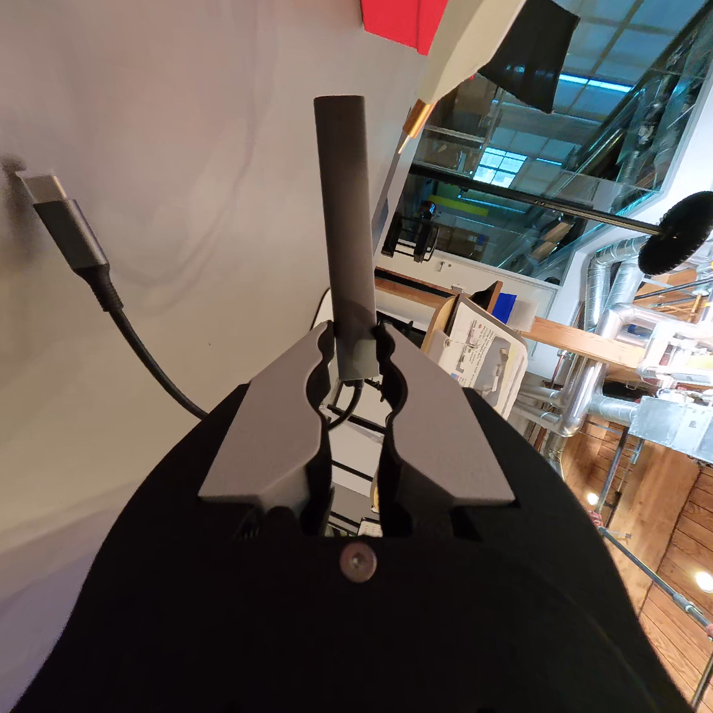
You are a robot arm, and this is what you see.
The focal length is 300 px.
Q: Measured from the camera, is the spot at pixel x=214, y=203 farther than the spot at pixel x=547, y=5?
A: no
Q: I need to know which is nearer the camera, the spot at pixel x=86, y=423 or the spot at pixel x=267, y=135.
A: the spot at pixel x=86, y=423
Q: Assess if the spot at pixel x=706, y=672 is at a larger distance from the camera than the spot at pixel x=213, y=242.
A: yes
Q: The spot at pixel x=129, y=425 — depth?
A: 16.5 cm
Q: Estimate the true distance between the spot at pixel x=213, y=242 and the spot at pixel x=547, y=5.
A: 149.1 cm
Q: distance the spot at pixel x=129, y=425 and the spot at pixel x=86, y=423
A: 2.6 cm
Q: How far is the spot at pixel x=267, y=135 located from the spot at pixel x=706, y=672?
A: 342.9 cm
